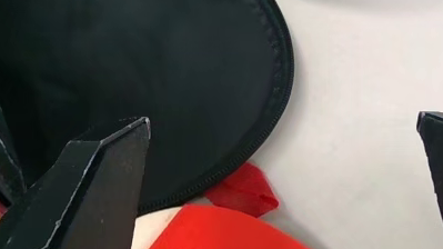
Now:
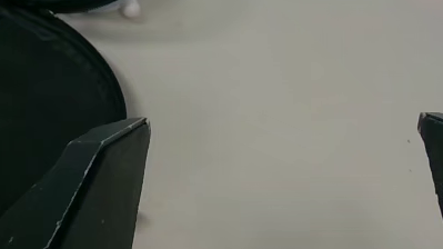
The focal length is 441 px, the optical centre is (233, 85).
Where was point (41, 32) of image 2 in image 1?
out of view
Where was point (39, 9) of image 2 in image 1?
out of view
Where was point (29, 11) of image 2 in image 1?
out of view
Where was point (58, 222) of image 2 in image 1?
on the gripper
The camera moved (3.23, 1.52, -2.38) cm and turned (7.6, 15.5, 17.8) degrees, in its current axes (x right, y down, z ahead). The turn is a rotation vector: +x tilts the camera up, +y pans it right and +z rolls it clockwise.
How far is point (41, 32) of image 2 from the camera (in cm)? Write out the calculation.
Match in image 1: out of view, so can't triangulate
Estimated depth ≈ 26.0 cm
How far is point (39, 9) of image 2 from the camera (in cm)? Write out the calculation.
Match in image 1: out of view, so can't triangulate
Estimated depth ≈ 26.5 cm
